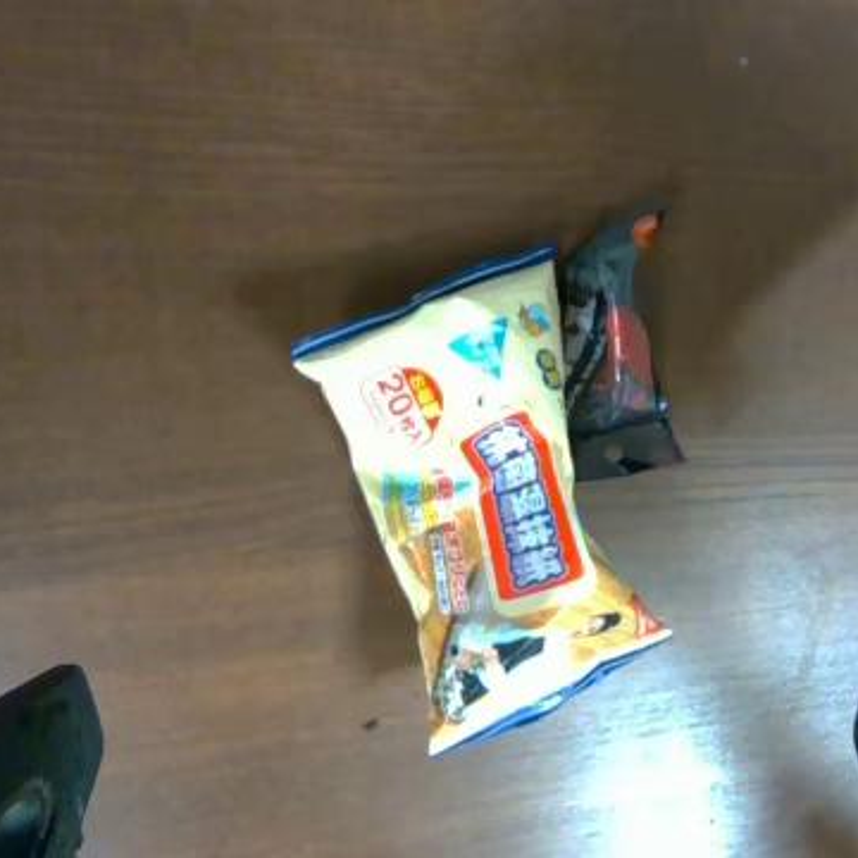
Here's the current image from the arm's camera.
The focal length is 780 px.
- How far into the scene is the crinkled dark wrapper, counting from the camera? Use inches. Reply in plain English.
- The camera is 15.1in from the crinkled dark wrapper.
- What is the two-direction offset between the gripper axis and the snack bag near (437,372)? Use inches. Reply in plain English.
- Move the gripper 0.9in to the left and 2.4in down.
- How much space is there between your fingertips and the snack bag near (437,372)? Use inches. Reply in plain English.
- Estimated at 10.7in.
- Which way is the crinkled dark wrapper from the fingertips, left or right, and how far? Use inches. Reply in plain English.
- About 2.6in to the right.
